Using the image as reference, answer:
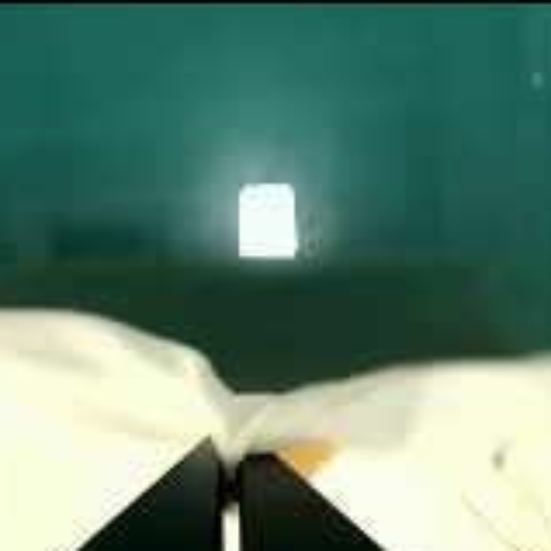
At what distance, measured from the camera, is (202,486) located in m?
0.133

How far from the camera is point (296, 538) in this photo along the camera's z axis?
0.113 meters

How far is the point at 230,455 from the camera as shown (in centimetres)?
15.1

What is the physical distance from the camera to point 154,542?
0.363 ft

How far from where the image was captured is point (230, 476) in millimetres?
151

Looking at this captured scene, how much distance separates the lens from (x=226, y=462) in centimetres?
14.9

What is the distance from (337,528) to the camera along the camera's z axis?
0.386ft
